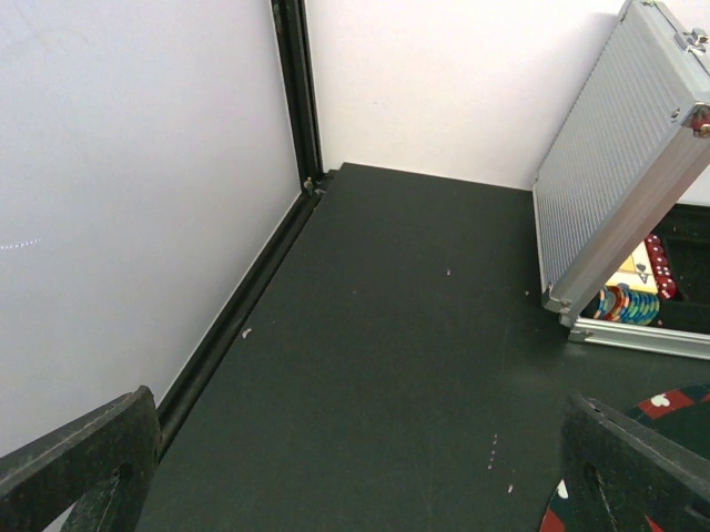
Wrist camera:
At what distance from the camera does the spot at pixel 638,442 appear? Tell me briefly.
69 mm from the camera.
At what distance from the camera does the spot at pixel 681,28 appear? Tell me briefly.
334 mm from the camera.
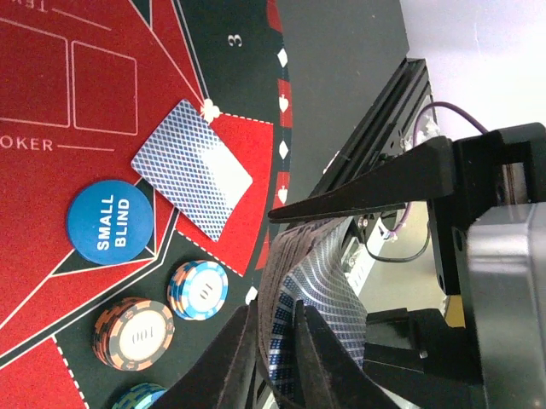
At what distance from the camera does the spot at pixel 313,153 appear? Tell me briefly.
351 mm from the camera.
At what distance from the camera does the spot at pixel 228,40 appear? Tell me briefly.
255 mm from the camera.
